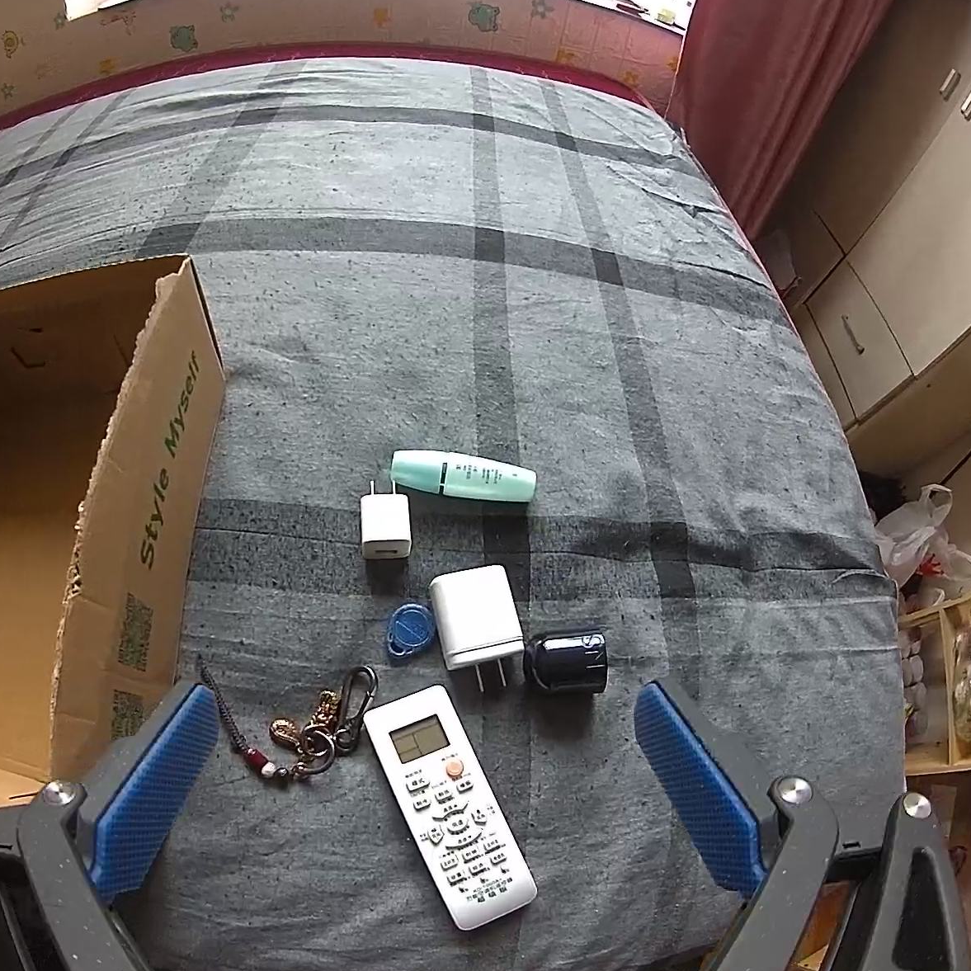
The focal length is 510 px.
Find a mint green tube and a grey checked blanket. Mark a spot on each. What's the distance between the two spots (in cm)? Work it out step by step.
Mint green tube: pixel (432, 472), depth ≈ 30.4 cm
Grey checked blanket: pixel (432, 256), depth ≈ 40.2 cm
Difference in the image plane ≈ 20.9 cm
Depth difference = 40.2 − 30.4 = 9.8 cm
Straight-line distance = √(difference in the image plane² + depth difference²) = √(20.9² + 9.8²) = 23.1 cm
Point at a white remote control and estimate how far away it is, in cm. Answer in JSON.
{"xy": [437, 780], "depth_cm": 24.5}
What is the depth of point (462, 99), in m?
0.531
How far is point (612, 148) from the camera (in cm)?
53.5
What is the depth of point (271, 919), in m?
0.211
